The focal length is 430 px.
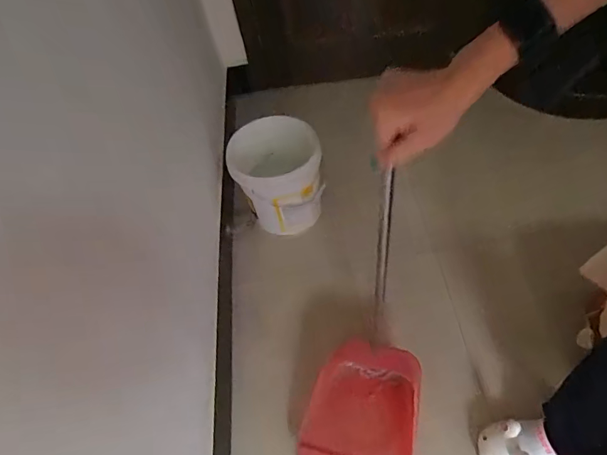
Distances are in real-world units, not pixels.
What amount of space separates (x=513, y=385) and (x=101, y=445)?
34.61 inches

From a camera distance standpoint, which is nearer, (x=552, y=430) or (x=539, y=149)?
(x=552, y=430)

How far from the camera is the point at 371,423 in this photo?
98.2 cm

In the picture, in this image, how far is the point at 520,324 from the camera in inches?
41.50

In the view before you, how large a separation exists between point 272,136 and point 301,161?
0.552 ft

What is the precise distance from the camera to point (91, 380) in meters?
0.692

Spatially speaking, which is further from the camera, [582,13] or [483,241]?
[483,241]

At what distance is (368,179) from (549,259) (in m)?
0.686

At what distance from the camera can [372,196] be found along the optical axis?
5.199 feet

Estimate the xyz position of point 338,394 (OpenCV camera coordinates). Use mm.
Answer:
(84, 389, 1004)

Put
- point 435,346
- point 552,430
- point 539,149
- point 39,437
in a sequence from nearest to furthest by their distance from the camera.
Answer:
point 39,437
point 552,430
point 539,149
point 435,346

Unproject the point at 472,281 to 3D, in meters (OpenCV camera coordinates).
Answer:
(0.430, 0.137, 1.064)

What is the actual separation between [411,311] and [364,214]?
63.8 cm

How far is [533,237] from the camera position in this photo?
1.046 metres

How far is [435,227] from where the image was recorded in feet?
3.408

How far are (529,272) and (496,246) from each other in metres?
0.108

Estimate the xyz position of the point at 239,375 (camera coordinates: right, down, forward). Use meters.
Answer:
(-0.156, 0.370, 1.097)

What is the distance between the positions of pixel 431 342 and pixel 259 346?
1.435 ft

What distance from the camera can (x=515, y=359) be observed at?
1034 mm

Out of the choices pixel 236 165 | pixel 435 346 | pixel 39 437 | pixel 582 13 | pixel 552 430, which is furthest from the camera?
pixel 236 165

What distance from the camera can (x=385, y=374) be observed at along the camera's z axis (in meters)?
1.010

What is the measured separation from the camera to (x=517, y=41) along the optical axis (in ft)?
1.129

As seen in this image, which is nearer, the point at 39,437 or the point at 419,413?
the point at 39,437
